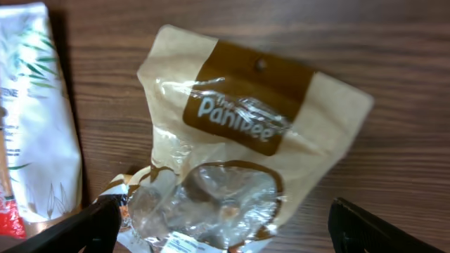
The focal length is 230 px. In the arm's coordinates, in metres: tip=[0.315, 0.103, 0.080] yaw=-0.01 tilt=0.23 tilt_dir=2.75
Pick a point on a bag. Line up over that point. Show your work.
Bag: pixel (239, 133)
Spot straight below the gripper: (241, 150)
Gap right in the picture ≈ -0.002 m
Gap up in the picture ≈ 0.011 m
Picture right, in the arm's axes = (cos(yaw), sin(yaw)) = (cos(-0.01), sin(-0.01)) = (1.000, -0.010)
Picture up, in the arm's axes = (-sin(yaw), cos(yaw)) = (0.010, 1.000)
Move = gap right × picture right + gap up × picture up = -0.002 × (1.000, -0.010) + 0.011 × (0.010, 1.000) = (-0.002, 0.011) m
Target = tip + move = (0.315, 0.103) + (-0.002, 0.011) = (0.313, 0.114) m
Length of the move = √((-0.002)² + 0.011²) = 0.011 m
Already lined up (within 0.02 m)? 0.011 < 0.02, so yes
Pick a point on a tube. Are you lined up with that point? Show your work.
Tube: pixel (35, 120)
Spot straight below the gripper: (241, 150)
Gap right in the picture ≈ -0.176 m
Gap up in the picture ≈ 0.004 m
Picture right, in the arm's axes = (cos(yaw), sin(yaw)) = (cos(-0.01), sin(-0.01)) = (1.000, -0.010)
Picture up, in the arm's axes = (-sin(yaw), cos(yaw)) = (0.010, 1.000)
Move = gap right × picture right + gap up × picture up = -0.176 × (1.000, -0.010) + 0.004 × (0.010, 1.000) = (-0.176, 0.006) m
Target = tip + move = (0.315, 0.103) + (-0.176, 0.006) = (0.139, 0.109) m
Length of the move = √((-0.176)² + 0.006²) = 0.176 m
Lined up (within 0.02 m)? 0.176 ≥ 0.02, so no
